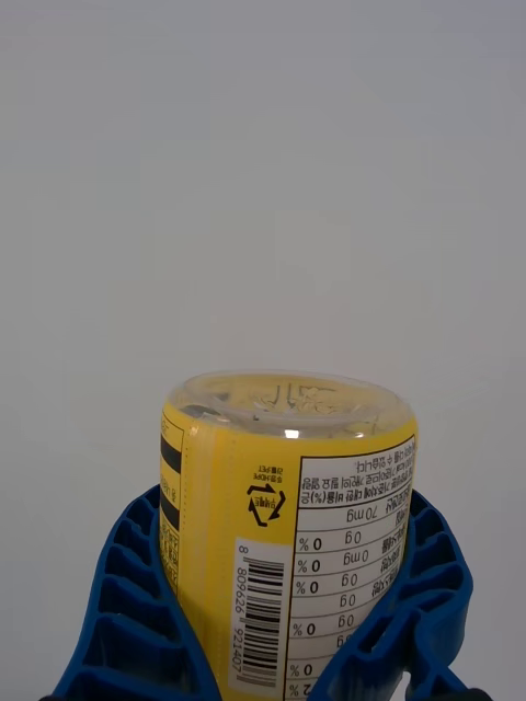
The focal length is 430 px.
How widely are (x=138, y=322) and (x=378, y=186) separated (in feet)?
0.53

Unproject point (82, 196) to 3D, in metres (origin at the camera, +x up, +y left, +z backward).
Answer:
(0.092, 0.103, -0.251)

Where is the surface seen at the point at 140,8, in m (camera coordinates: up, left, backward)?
(0.192, 0.065, -0.236)

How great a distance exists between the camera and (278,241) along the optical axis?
25.2cm

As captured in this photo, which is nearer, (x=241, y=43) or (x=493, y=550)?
(x=241, y=43)

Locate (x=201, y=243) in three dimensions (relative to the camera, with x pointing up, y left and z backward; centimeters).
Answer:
(6.4, 3.4, -25.3)

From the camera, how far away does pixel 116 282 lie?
25.5 cm

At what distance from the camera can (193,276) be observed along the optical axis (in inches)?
10.02

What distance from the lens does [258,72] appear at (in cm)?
23.9

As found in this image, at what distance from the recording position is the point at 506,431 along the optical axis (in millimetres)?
260

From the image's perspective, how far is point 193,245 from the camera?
25.3 cm

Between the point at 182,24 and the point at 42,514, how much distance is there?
0.988 feet

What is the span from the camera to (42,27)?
0.24m

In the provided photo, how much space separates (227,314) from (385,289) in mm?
94

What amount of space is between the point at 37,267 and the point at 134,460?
0.13 m

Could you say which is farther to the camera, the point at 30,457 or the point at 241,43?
the point at 30,457

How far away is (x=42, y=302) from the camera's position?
25.7 cm

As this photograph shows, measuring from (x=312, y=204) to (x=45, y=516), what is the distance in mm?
252

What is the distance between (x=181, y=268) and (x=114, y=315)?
49 millimetres

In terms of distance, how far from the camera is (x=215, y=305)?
25.6cm
